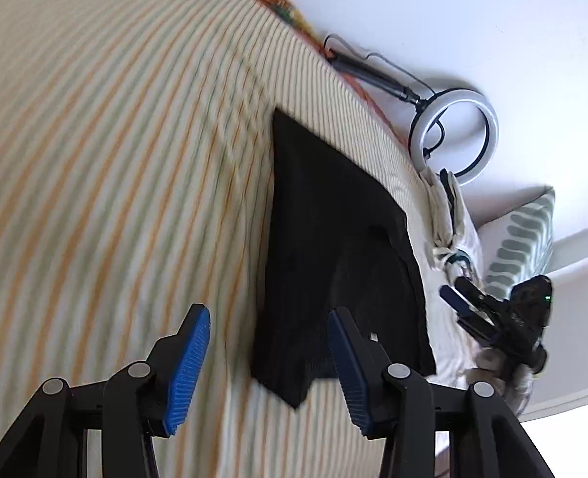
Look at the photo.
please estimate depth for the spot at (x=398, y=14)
about 0.379 m
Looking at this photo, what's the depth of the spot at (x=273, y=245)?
about 0.194 m
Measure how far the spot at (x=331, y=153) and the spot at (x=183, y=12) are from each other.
about 0.198 m
